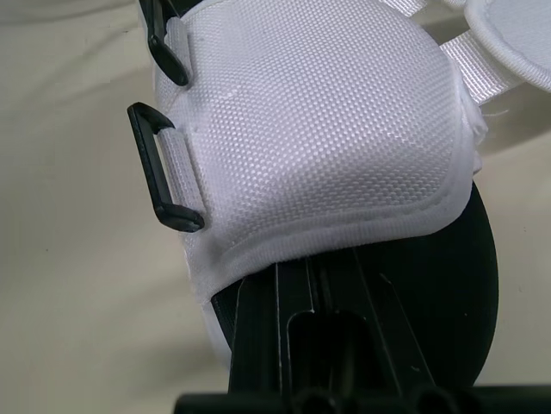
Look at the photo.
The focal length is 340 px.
Prompt: I'd like the distance from the camera to pixel (292, 44).
Response: 89 mm

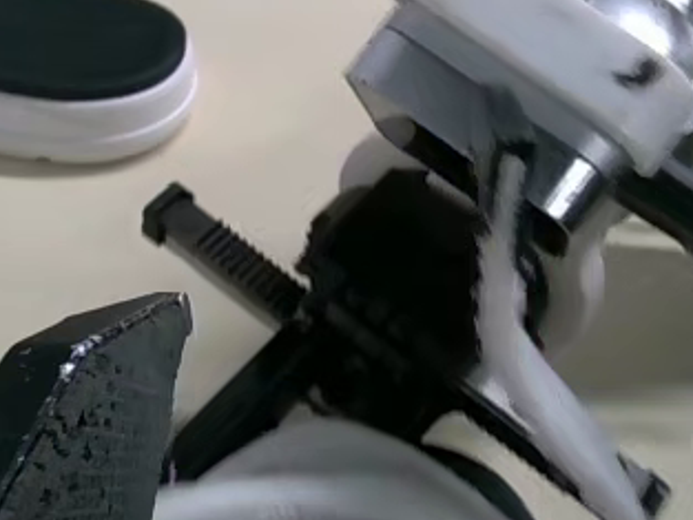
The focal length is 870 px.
Prompt: I'd like the distance from the camera to pixel (222, 255).
Response: 191 mm

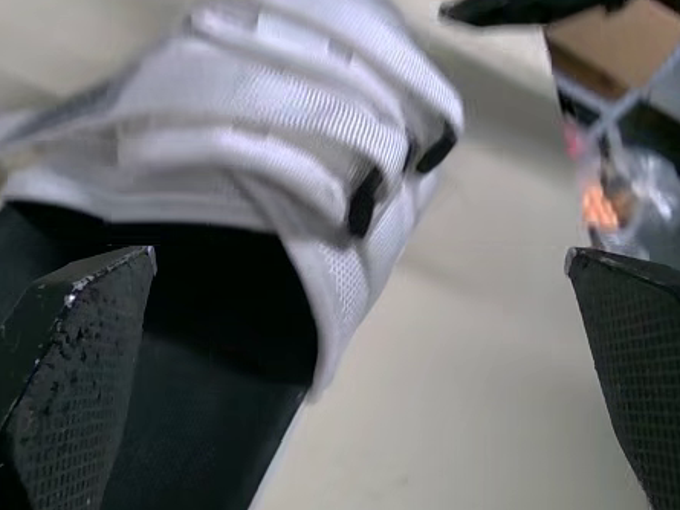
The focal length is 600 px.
Prompt: I'd like the distance from the camera to pixel (181, 417).
Response: 144 mm

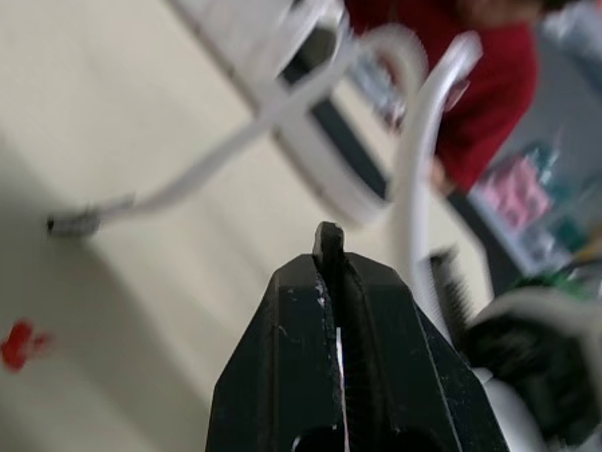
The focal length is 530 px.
Prompt: I'd like the distance from the camera to pixel (311, 263).
Response: 89 mm

